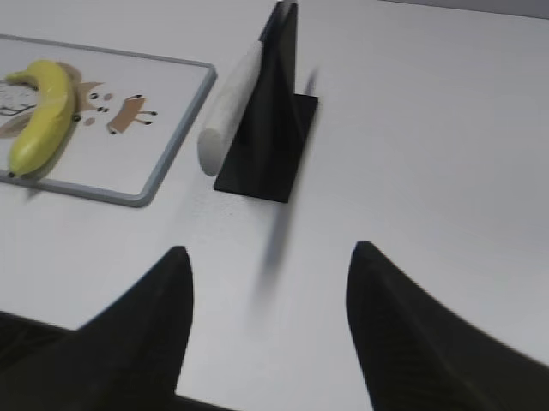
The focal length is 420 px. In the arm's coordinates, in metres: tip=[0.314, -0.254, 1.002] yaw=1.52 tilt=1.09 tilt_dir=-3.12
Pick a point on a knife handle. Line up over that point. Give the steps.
Knife handle: at (227, 112)
Spot straight below the gripper: below the picture
Gap right in the picture ≈ -0.036 m
Gap up in the picture ≈ 0.154 m
Picture right, in the arm's axes = (cos(yaw), sin(yaw)) = (cos(1.52), sin(1.52)) = (0.051, 0.999)
Picture up, in the arm's axes = (-sin(yaw), cos(yaw)) = (-0.999, 0.051)
Move = gap right × picture right + gap up × picture up = -0.036 × (0.051, 0.999) + 0.154 × (-0.999, 0.051) = (-0.156, -0.028) m
New position = tip + move = (0.314, -0.254) + (-0.156, -0.028) = (0.158, -0.282) m
Length of the move = √((-0.156)² + (-0.028)²) = 0.158 m
Already lined up (within 0.02 m)? 0.158 ≥ 0.02, so no
